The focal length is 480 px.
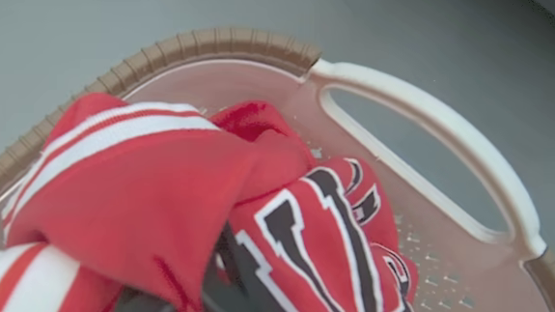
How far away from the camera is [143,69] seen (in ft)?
0.619

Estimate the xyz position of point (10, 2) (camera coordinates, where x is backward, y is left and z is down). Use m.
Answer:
(-0.355, 0.210, -0.123)

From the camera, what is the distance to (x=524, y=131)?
15.83 inches

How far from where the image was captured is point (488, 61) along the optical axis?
0.417m

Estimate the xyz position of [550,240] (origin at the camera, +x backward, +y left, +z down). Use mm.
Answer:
(-377, -201, 63)

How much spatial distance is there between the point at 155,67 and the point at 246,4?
0.728 ft

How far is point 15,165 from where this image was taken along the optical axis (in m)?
0.169

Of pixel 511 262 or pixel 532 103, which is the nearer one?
pixel 511 262

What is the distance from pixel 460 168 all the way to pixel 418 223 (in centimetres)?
16.7

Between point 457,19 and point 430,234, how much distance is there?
25.8 centimetres

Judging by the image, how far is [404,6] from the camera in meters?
0.420

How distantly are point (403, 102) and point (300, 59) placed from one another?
0.144ft

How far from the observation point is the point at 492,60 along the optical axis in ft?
1.374

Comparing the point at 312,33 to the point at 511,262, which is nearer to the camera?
the point at 511,262

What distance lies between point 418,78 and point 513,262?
222mm

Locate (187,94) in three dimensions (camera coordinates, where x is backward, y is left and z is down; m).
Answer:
(-0.209, 0.040, -0.028)

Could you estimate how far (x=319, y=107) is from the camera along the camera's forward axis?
0.704 feet

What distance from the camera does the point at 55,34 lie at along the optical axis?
35.4 centimetres

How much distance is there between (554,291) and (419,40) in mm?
261

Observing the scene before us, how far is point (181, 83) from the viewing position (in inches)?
8.02
